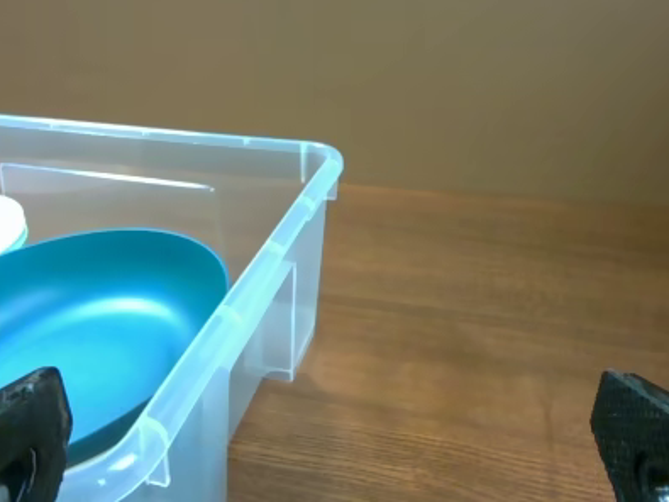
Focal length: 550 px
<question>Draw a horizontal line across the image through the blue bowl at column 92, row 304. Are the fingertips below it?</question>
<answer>Yes.</answer>
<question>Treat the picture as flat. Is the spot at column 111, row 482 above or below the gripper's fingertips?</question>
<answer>In the picture, the spot at column 111, row 482 is below the gripper's fingertips.</answer>
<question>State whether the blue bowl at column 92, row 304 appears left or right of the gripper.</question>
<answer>The blue bowl at column 92, row 304? left.</answer>
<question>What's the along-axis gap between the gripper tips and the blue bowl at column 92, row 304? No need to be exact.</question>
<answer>Around 24 cm to go.</answer>
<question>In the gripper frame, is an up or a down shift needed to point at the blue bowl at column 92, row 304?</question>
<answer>It's down.</answer>
